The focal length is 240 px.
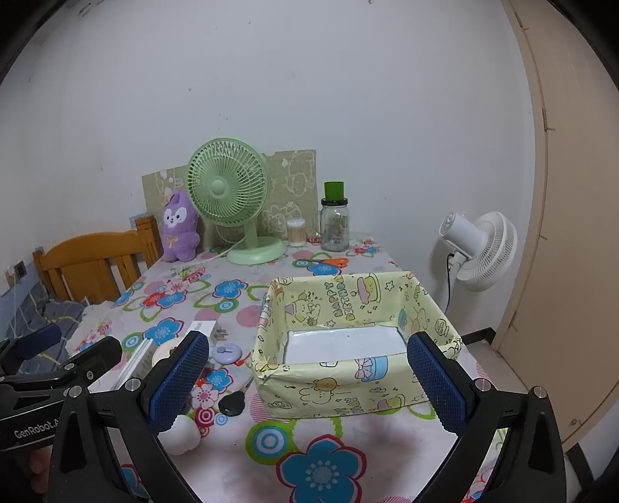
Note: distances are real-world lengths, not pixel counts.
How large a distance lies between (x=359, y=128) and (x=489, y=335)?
136.1 cm

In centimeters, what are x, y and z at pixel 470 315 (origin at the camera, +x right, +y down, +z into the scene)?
(87.2, 27.2, 103.9)

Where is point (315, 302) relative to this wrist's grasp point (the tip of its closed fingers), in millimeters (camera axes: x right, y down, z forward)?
(9, 15, 196)

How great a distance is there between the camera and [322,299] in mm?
323

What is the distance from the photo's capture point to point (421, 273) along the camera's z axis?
87.3 centimetres

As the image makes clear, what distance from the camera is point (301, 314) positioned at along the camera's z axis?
0.33m

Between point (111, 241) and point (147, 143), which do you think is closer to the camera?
point (147, 143)

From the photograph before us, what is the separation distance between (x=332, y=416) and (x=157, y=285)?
0.53 metres

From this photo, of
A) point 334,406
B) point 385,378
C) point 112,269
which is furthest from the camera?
point 112,269

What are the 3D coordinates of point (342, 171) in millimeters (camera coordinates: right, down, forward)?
(108, -290, 700)

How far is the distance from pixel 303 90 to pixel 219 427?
809 millimetres

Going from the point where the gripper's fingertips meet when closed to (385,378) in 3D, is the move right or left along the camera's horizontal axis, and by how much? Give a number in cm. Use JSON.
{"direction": "right", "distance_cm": 6.5}

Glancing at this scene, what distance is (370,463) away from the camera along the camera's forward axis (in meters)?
0.17

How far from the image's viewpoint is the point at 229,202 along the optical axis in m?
0.51

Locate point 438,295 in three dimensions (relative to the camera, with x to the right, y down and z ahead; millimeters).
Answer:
(569, 131, 925)

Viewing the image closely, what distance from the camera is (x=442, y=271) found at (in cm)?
87.7

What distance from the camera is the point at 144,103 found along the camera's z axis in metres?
0.53

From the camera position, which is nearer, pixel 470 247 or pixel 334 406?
pixel 334 406

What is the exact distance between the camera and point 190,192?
0.53m

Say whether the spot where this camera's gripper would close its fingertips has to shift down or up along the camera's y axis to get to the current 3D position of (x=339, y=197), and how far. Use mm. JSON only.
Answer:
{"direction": "up", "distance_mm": 212}

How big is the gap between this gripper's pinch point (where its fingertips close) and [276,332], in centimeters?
15.3

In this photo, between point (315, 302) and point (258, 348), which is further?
point (315, 302)

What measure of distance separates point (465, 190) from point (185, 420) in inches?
40.22

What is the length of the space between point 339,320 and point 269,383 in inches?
6.83

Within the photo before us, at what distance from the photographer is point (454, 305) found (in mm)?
999

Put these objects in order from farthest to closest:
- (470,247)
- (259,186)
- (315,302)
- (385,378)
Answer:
(470,247) > (259,186) > (315,302) > (385,378)

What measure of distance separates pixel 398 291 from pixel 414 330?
65mm
